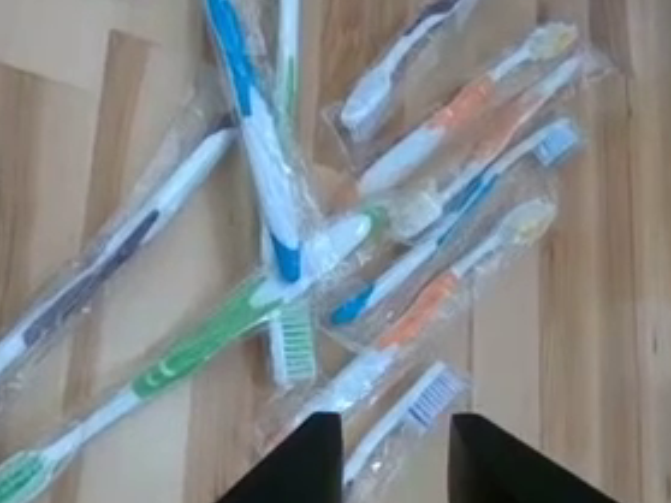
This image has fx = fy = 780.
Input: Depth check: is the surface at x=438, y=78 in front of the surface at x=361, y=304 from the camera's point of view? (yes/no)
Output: No.
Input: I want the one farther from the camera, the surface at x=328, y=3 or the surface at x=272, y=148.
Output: The surface at x=328, y=3.
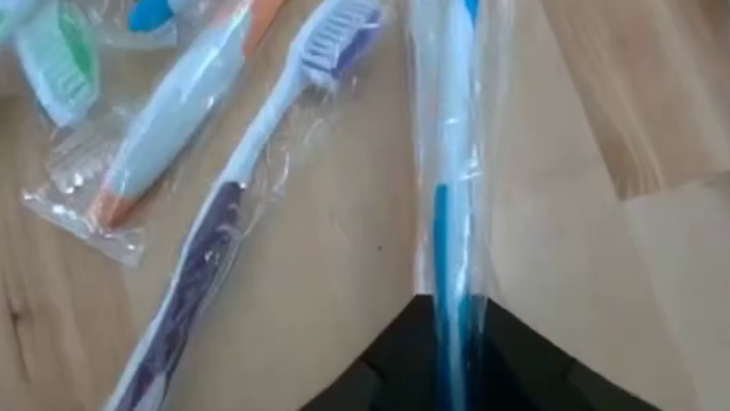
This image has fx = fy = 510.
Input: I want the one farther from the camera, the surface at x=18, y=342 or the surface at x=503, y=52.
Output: The surface at x=503, y=52.
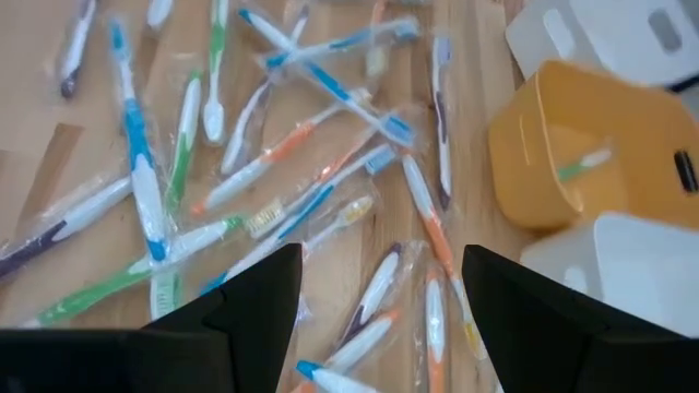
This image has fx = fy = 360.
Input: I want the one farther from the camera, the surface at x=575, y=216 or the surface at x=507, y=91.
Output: The surface at x=507, y=91.
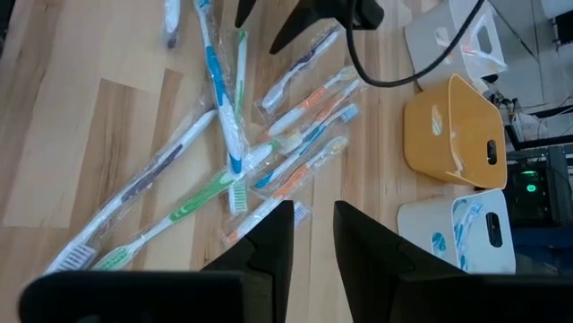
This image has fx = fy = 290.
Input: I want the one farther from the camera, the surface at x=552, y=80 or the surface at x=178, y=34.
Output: The surface at x=552, y=80.
